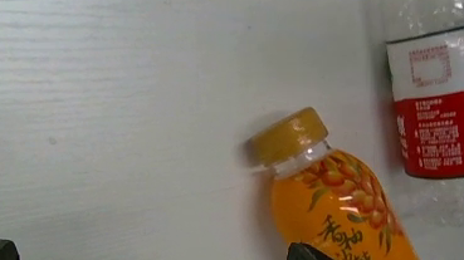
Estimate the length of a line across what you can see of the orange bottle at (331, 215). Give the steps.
True size ≈ 5.8 cm
Endpoints: (285, 240), (382, 190)
Apparent size = √((382 − 285)² + (240 − 190)²) = 109 px
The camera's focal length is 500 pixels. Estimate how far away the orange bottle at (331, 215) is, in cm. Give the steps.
Depth = focal length × true size ÷ apparent size = 500 × 5.8 ÷ 109 = 26.6 cm
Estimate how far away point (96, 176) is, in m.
0.260
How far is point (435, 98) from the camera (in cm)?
28.5
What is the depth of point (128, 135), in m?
0.264
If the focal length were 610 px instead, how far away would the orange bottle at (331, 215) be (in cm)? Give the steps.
Depth = focal length × true size ÷ apparent size = 610 × 5.8 ÷ 109 = 32.5 cm
